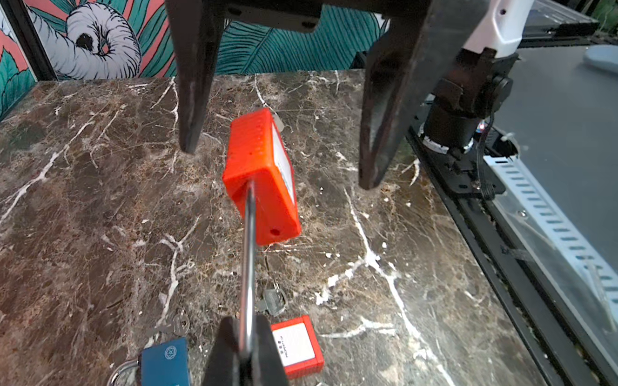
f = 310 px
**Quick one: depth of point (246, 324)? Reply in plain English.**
About 3.2 inches.

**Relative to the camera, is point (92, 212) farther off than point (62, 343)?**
yes

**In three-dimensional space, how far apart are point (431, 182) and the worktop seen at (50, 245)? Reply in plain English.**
I get 19.5 inches.

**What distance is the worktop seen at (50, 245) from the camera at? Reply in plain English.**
It's roughly 13.1 inches from the lens.

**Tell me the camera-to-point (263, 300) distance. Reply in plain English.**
Roughly 13.0 inches from the viewpoint.

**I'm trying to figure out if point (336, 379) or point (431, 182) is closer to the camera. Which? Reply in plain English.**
Point (336, 379) is in front.

